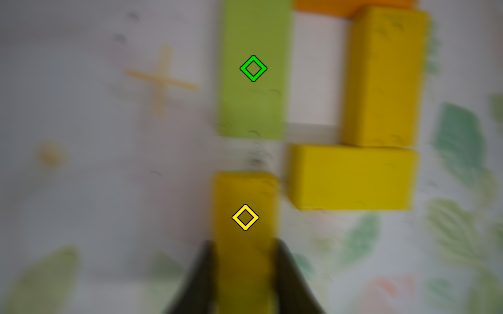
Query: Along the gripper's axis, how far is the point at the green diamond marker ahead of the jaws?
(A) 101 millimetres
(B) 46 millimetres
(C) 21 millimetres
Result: C
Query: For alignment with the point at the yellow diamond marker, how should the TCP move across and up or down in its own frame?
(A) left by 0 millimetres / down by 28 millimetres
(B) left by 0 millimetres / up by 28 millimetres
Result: B
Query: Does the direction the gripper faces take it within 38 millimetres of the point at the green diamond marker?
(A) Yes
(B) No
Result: B
